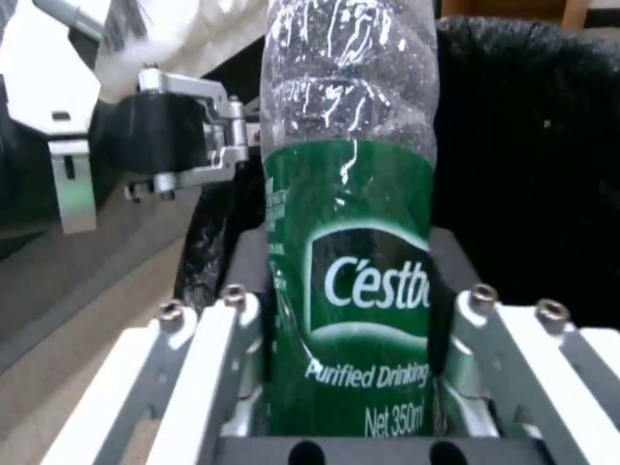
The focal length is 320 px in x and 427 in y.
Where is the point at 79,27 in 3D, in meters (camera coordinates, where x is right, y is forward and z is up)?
(-0.115, 0.155, 0.077)

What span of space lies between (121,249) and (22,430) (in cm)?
29.5

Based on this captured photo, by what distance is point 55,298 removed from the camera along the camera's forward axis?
655mm

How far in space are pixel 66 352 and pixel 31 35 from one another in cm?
67.2

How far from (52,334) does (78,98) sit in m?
0.73

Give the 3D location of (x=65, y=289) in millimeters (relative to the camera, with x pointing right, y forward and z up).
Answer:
(-523, 663, -88)

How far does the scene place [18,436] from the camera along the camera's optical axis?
545 millimetres

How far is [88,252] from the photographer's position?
671 millimetres

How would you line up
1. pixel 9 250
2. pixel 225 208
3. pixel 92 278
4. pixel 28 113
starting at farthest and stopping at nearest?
pixel 92 278, pixel 9 250, pixel 225 208, pixel 28 113

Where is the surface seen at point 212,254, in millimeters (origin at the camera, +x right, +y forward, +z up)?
(-52, 168, -8)

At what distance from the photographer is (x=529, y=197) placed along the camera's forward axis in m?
0.21

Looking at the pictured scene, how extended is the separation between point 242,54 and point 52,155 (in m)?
0.65

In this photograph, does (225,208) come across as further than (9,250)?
No

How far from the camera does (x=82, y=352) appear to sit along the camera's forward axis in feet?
2.07

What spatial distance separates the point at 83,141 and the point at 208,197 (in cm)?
6.1

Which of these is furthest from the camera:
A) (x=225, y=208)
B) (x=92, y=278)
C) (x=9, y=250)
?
(x=92, y=278)

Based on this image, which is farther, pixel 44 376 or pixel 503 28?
pixel 44 376

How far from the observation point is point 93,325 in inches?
26.42

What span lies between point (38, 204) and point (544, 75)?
0.27 metres

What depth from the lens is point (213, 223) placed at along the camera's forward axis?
0.17 metres

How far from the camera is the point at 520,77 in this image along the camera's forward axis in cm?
19.2

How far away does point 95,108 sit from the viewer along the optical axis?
142 millimetres

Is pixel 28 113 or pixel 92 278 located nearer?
pixel 28 113
